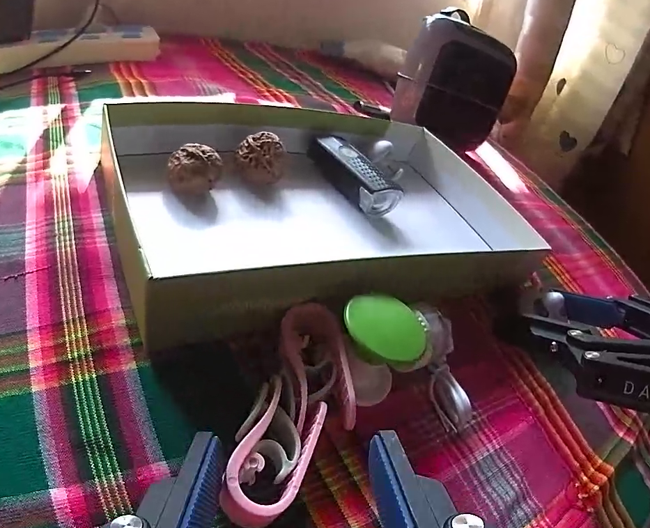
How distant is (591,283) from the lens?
0.337 m

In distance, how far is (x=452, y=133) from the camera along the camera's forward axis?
16.14 inches

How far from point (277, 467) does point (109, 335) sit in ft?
0.253

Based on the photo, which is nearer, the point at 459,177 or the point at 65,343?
the point at 65,343

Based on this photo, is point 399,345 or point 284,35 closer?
point 399,345

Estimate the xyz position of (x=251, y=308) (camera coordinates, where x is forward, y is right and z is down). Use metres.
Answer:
(0.149, -0.026, 0.015)

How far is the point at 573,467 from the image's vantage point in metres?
0.169

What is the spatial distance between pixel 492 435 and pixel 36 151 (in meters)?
0.289

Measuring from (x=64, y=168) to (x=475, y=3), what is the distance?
0.769m

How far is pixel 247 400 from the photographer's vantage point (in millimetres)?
143

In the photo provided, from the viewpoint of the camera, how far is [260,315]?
155 mm

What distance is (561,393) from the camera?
0.206m

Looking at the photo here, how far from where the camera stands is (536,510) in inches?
5.68

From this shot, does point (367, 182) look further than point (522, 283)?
No

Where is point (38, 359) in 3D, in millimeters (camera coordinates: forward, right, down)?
(123, -100, 30)

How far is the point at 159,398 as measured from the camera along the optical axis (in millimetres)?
132

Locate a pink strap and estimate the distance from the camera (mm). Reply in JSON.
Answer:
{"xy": [277, 465], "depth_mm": 119}

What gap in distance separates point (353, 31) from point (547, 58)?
0.294m
